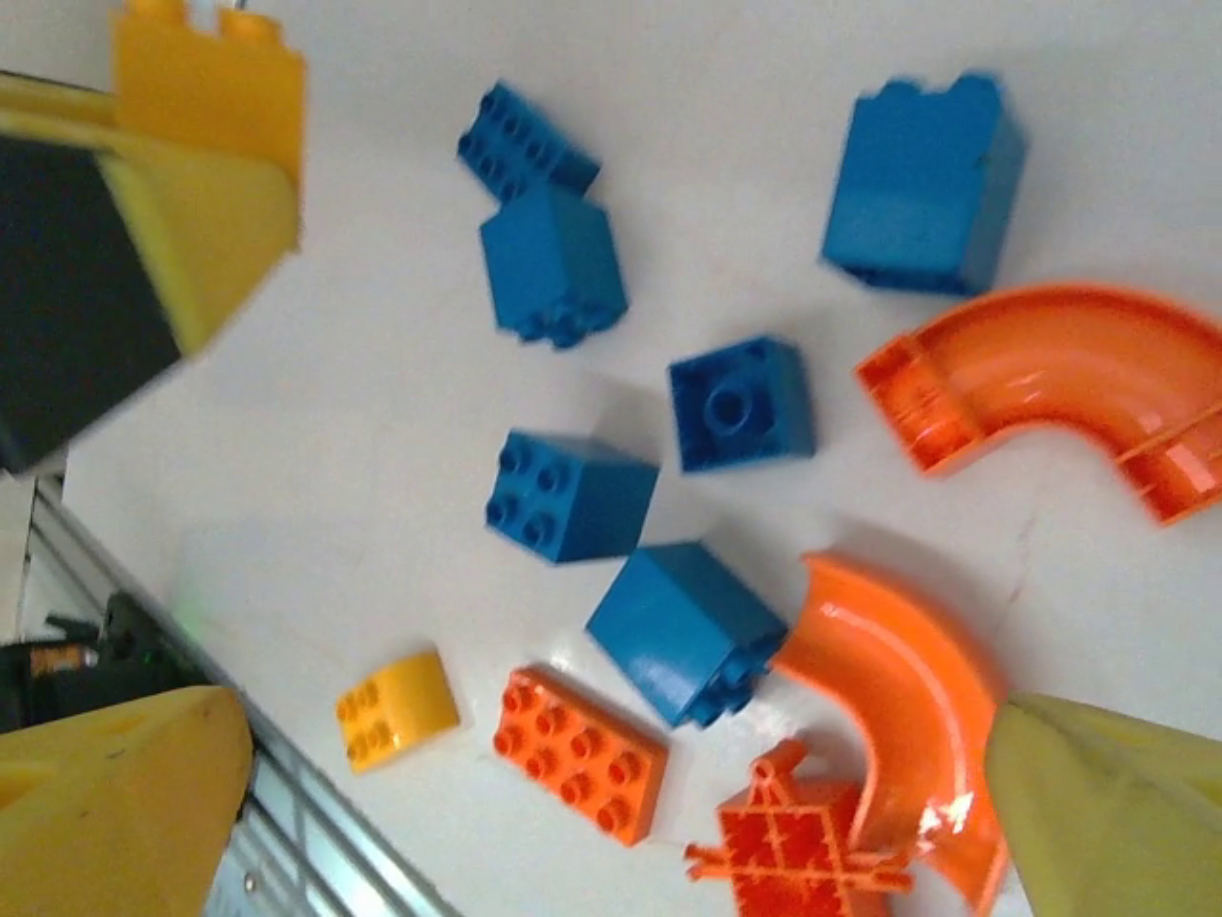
**Which of the blue brick at pixel [739, 400] or the small blue block at pixel [930, 167] leaves more empty space between itself and the bottom of the image?**
the small blue block

**Name the side of the small blue block at pixel [930, 167] where the blue brick at pixel [739, 400] isn't, right or left.**
right

**Rotating the picture 90 degrees counterclockwise, which would sit farther left, the small blue block at pixel [930, 167] or the blue brick at pixel [739, 400]?**
the small blue block

**To shift a zoomed-in viewing window from the small blue block at pixel [930, 167] over to the blue brick at pixel [739, 400], would the window move right or left?**
left

